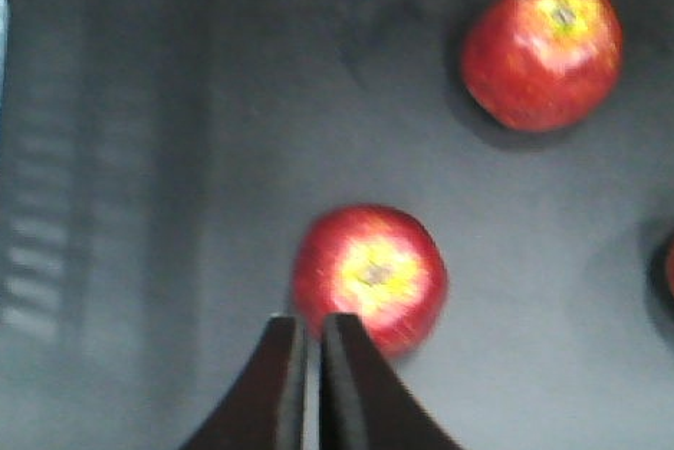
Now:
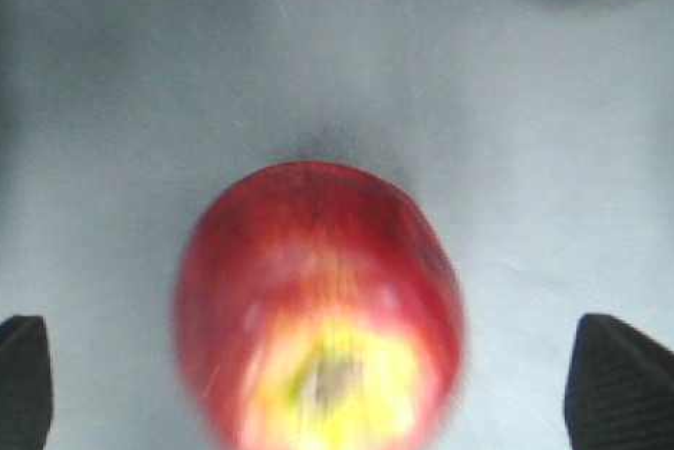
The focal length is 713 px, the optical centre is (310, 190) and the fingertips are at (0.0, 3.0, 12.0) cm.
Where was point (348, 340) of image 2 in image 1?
[385, 259]
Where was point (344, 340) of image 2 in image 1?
[383, 259]
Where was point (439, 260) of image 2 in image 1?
[432, 242]
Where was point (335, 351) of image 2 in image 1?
[378, 264]
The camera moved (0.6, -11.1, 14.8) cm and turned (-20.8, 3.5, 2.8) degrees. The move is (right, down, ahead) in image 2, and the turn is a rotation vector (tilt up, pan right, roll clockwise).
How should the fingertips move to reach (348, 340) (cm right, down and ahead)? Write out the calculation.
Match in image 1: (385, 259)
Lens distortion: small
With the camera's turn undone = (385, 259) rotated by (20.8, -3.5, -2.8) degrees = (339, -7)
Shift in y = -7 - 340 = -347 px
Pixels from centre = -7 - 190 = -197 px
Depth = (focal length * move down - pixels from centre * move ahead) / shift = (713 * (-11.1) - (-197) * 14.8) / (-347) = (-7914.3 - (-2915.6)) / (-347) = -4998.7 / (-347) = 14.4 cm
Right of the camera = (x - centre x) * depth / focal length = (348 - 310) * 14.4 / 713 = 0.8 cm
Down from the camera = (y - centre y) * depth / focal length = (340 - 190) * 14.4 / 713 = 3.0 cm
From the fingertips = (right, down, depth) - fingertips = (0.8, 3.0, 14.4) - (0.0, 3.0, 12.0) = (0.8, 0.0, 2.4) cm
If I closed now, would that point be between the fingertips? no
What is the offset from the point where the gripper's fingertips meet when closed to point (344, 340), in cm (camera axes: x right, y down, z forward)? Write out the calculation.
Match in image 1: (383, 259)
Lens distortion: small
With the camera's turn undone = (383, 259) rotated by (20.8, -3.5, -2.8) degrees = (337, -7)
Shift in y = -7 - 340 = -347 px
Pixels from centre = -7 - 190 = -197 px
Depth = (focal length * move down - pixels from centre * move ahead) / shift = (713 * (-11.1) - (-197) * 14.8) / (-347) = (-7914.3 - (-2915.6)) / (-347) = -4998.7 / (-347) = 14.4 cm
Right of the camera = (x - centre x) * depth / focal length = (344 - 310) * 14.4 / 713 = 0.7 cm
Down from the camera = (y - centre y) * depth / focal length = (340 - 190) * 14.4 / 713 = 3.0 cm
From the fingertips = (right, down, depth) - fingertips = (0.7, 3.0, 14.4) - (0.0, 3.0, 12.0) = (0.7, 0.0, 2.4) cm
If I closed now, would that point be between the fingertips? no
